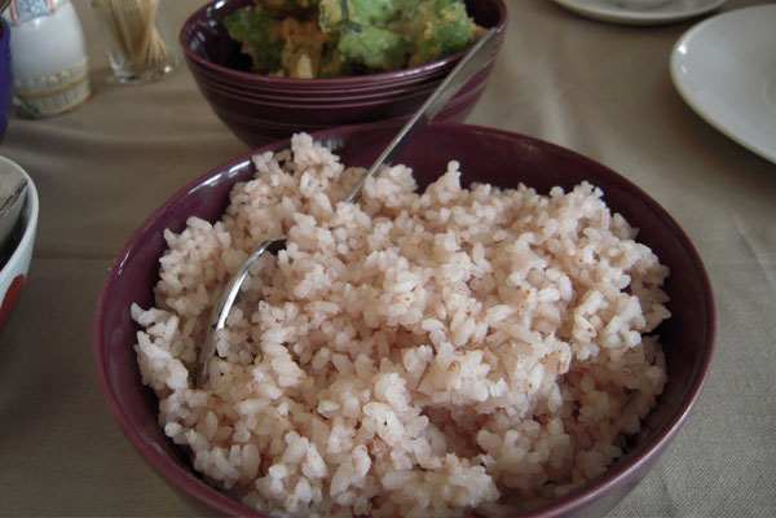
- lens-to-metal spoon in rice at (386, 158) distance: 349 mm
